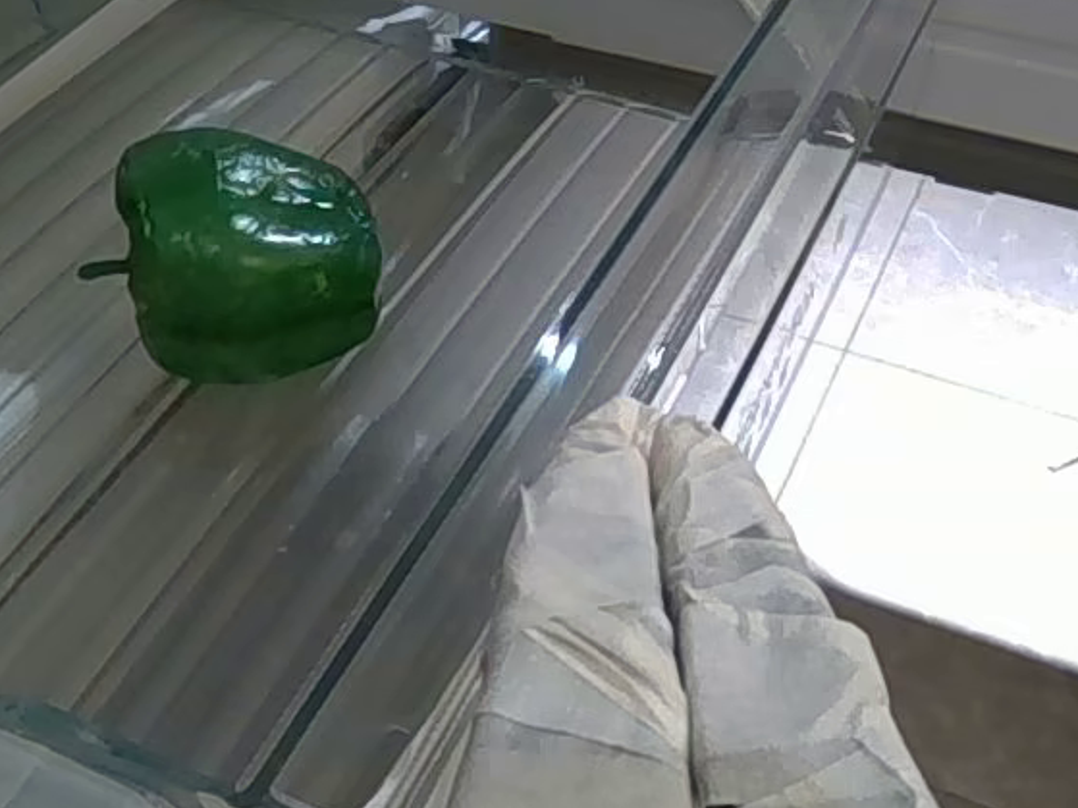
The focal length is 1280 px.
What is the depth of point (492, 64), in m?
0.634
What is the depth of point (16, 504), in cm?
44.7
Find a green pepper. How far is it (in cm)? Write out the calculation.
Position in the image: (249, 269)
Endpoints: (123, 222), (376, 313)
Apparent span = √((376 − 123)² + (313 − 222)²) = 269 px
Real span ≈ 8.2 cm
Distance from the camera = focal length × real span / apparent span = 1280 × 8.2 / 269 = 39.0 cm
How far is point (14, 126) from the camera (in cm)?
51.2
